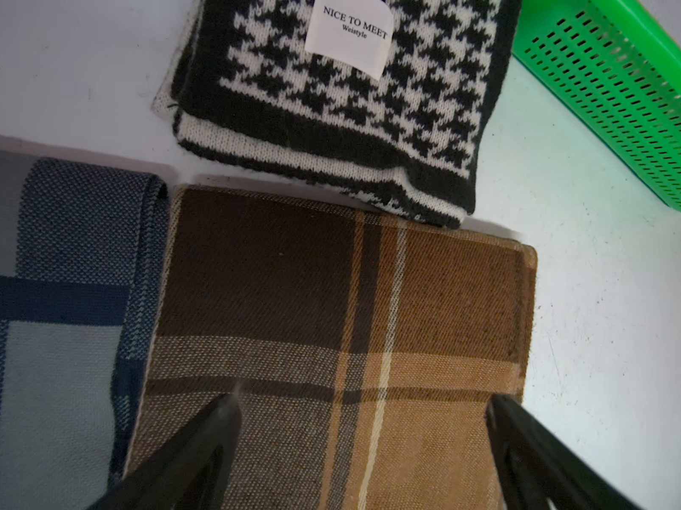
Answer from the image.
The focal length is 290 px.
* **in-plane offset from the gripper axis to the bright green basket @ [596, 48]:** 6.7 inches right and 4.6 inches up
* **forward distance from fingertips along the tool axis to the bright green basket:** 7.2 inches
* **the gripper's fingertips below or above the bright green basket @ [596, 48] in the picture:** below
